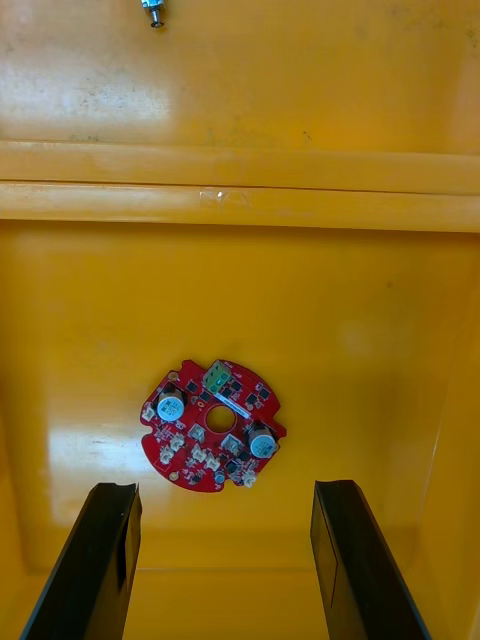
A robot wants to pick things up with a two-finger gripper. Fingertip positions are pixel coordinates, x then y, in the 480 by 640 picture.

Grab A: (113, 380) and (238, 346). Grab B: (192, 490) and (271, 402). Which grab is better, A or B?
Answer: B

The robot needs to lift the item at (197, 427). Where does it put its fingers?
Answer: [[133, 446], [234, 361]]

